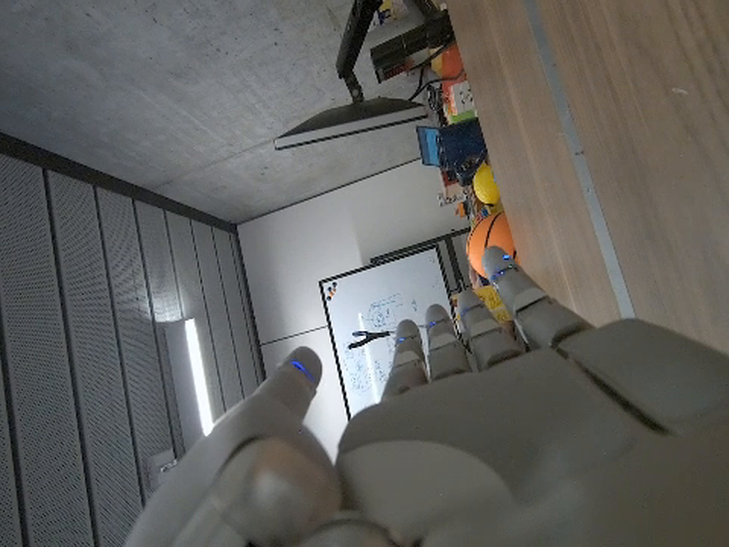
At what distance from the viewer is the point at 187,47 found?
118.7 centimetres

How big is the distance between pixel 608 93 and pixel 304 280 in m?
2.42

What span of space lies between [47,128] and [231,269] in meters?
1.24

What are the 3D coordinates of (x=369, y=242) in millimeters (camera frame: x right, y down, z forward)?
(44, -204, 2468)

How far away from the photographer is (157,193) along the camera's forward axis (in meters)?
2.00

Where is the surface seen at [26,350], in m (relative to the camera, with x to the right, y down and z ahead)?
(-1.195, 0.253, 1.230)

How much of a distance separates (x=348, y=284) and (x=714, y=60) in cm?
206.6

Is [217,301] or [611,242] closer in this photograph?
[611,242]

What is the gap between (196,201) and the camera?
2.22 meters

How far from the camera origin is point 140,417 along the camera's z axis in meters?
1.55

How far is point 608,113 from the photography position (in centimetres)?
20.3

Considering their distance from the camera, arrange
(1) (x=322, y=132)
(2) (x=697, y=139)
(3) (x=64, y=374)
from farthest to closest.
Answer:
(3) (x=64, y=374), (1) (x=322, y=132), (2) (x=697, y=139)

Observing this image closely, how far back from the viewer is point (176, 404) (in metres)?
1.74

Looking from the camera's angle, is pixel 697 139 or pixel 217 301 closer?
pixel 697 139

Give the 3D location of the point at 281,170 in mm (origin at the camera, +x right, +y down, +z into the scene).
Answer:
(-505, -575, 2123)

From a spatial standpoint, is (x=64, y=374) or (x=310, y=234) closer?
(x=64, y=374)

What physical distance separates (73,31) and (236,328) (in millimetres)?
1641

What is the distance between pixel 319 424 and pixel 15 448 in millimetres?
1599

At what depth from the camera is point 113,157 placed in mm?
1611

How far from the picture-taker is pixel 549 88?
0.27 m

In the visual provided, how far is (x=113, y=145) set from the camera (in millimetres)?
1535

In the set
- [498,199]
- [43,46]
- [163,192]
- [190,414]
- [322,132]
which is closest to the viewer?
[498,199]

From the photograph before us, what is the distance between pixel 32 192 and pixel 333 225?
1577 mm
